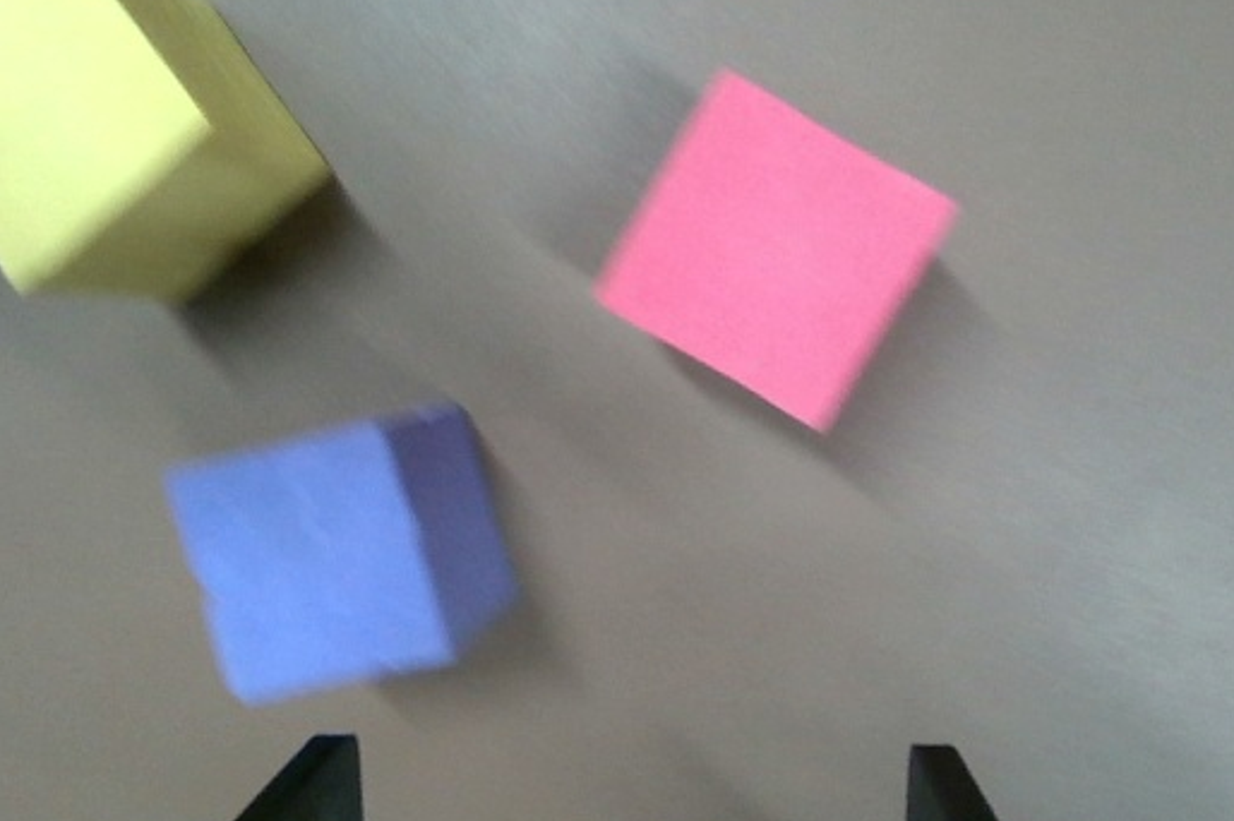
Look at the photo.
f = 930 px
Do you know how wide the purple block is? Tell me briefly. About 7.8 centimeters, judging by the image.
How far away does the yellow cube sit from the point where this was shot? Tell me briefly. Around 21.5 centimeters.
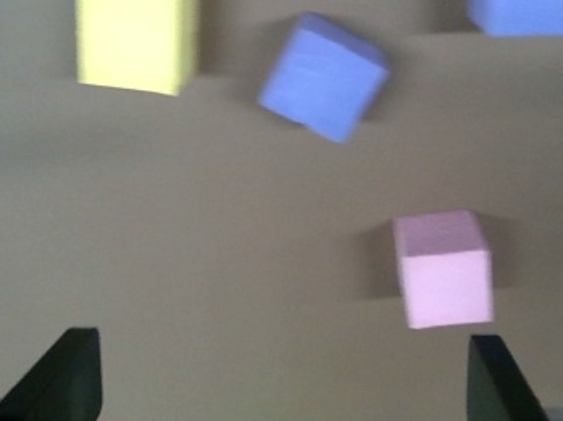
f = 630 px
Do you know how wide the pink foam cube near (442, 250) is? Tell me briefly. About 6.7 centimeters, judging by the image.
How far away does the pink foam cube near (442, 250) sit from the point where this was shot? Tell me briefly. Around 45.4 centimeters.
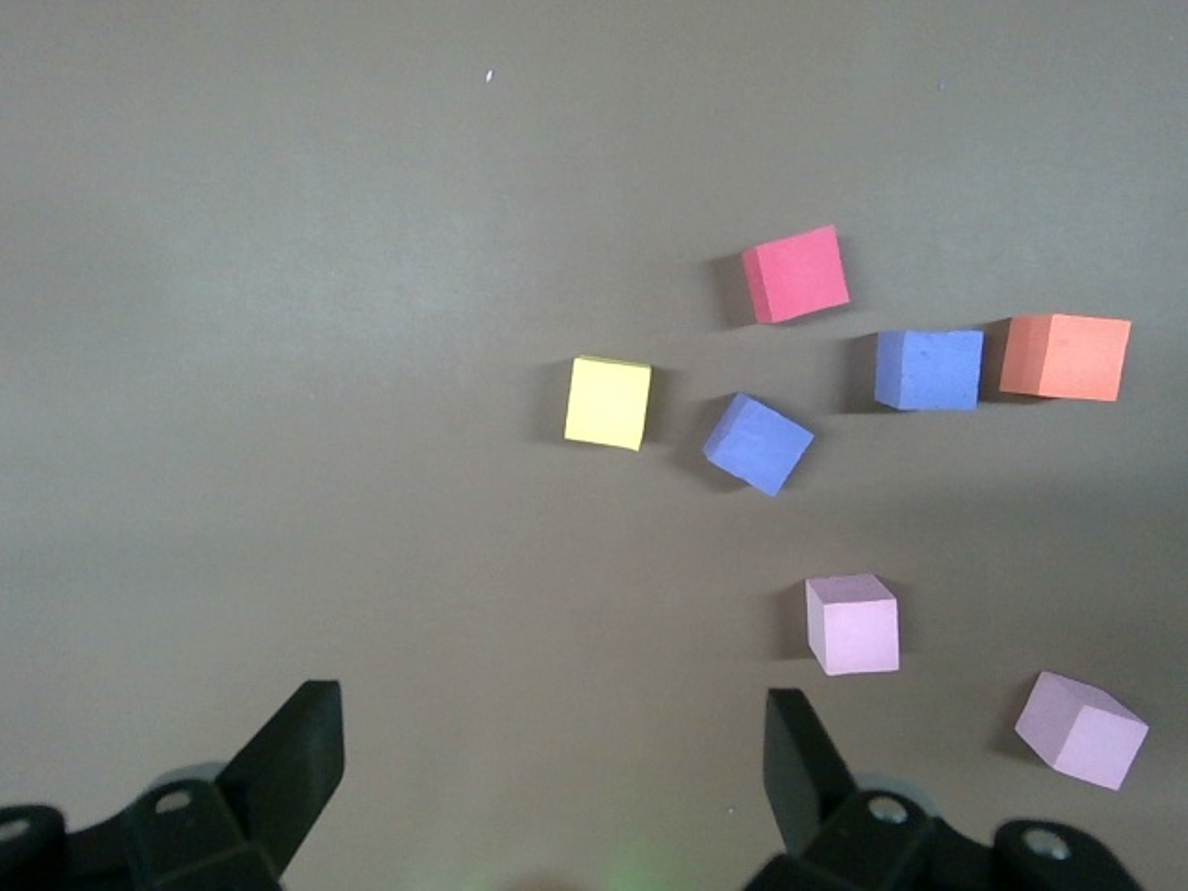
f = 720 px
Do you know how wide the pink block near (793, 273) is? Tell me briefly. About 7.0 centimeters, judging by the image.
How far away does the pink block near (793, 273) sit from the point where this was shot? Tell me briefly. Around 54.1 centimeters.
